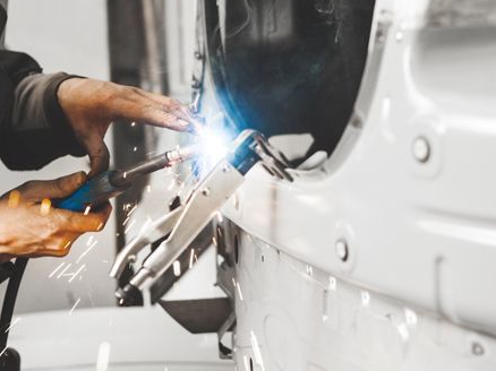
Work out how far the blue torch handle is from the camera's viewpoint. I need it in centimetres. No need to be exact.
~105 cm
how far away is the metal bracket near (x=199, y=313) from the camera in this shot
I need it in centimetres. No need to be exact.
~124 cm
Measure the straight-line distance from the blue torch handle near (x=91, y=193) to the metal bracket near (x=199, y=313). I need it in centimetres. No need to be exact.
~25 cm
